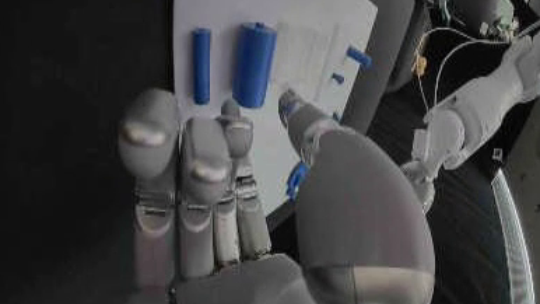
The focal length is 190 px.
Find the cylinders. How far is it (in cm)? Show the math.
Location: (253, 63)
Endpoints: (235, 62), (270, 68)
Size in the image = sqrt((270 - 235)^2 + (68 - 62)^2) = 36 px
Real size: about 3.1 cm
Depth = focal length * real size / size in the image = 190 * 3.1 / 36 = 16.4 cm
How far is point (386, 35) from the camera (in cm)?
42.3
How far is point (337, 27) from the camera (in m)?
0.250
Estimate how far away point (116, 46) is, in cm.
10.0
